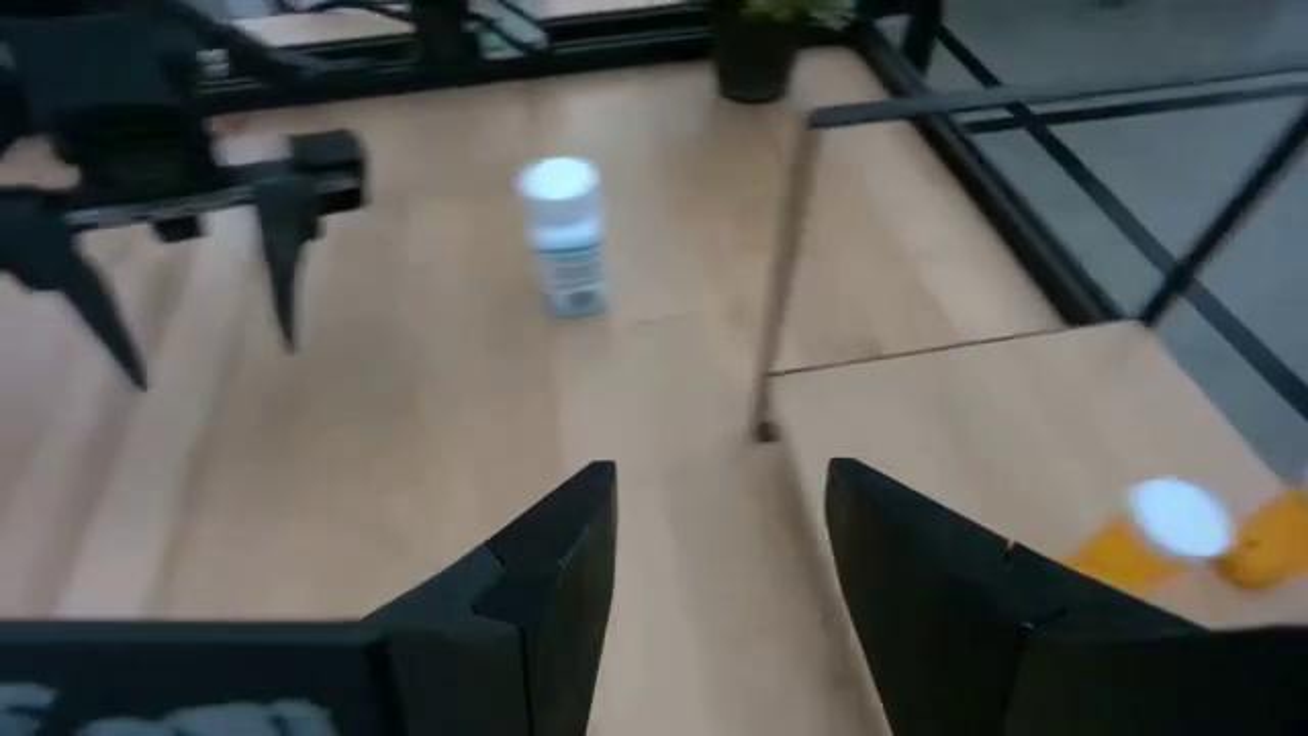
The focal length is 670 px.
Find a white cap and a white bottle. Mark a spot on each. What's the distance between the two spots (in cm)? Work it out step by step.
White cap: pixel (1178, 512), depth ≈ 19.8 cm
White bottle: pixel (561, 180), depth ≈ 35.0 cm
Offset in the image plane ≈ 25.3 cm
Depth offset = 35.0 − 19.8 = 15.2 cm
Distance = √(offset in the image plane² + depth offset²) = √(25.3² + 15.2²) = 29.5 cm
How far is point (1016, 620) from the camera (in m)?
0.06
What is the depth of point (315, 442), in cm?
35.1
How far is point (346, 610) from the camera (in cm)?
29.5
